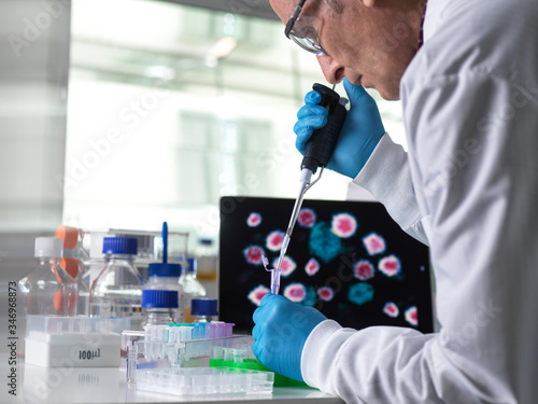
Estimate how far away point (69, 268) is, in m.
1.232
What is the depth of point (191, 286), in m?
1.539
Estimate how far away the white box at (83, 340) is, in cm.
98.3
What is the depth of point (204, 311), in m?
1.224
